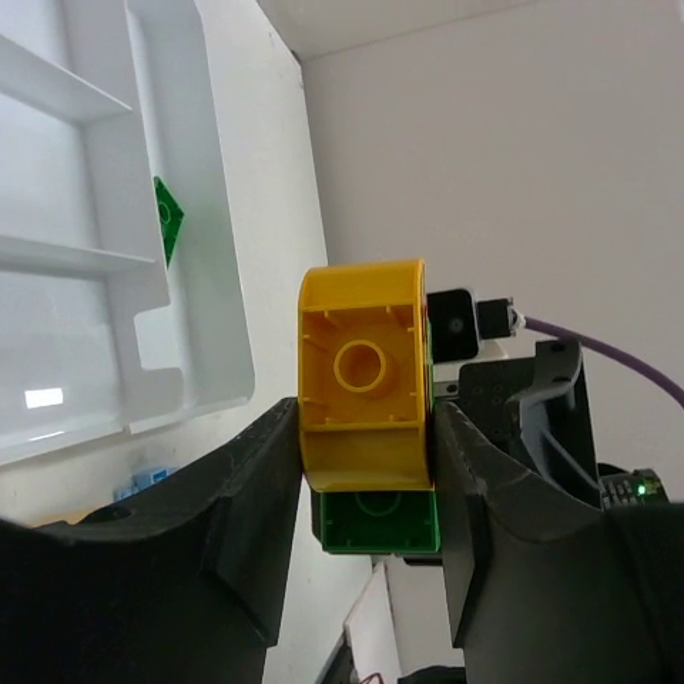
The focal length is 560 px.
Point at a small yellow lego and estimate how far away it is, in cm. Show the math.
Location: (364, 371)
Edges: (362, 265), (366, 490)
Apparent size = √((366 − 362)² + (490 − 265)²) = 225 px
Physical size ≈ 6.1 cm
Depth = focal length × physical size ÷ apparent size = 560 × 6.1 ÷ 225 = 15.2 cm
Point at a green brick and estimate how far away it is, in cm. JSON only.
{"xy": [381, 523], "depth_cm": 14.9}
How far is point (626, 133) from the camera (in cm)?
72.5
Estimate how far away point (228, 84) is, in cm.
50.4
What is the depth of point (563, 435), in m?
0.238
